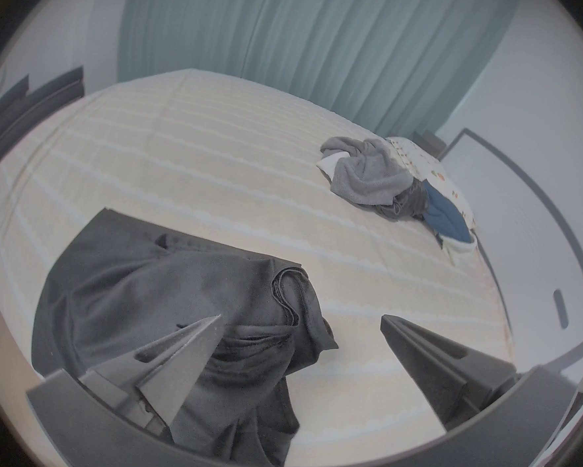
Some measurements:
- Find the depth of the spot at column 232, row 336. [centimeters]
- 13.2 cm
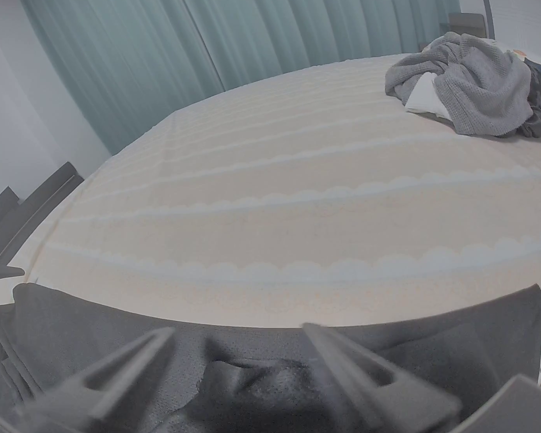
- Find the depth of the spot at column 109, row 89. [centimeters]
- 130.9 cm
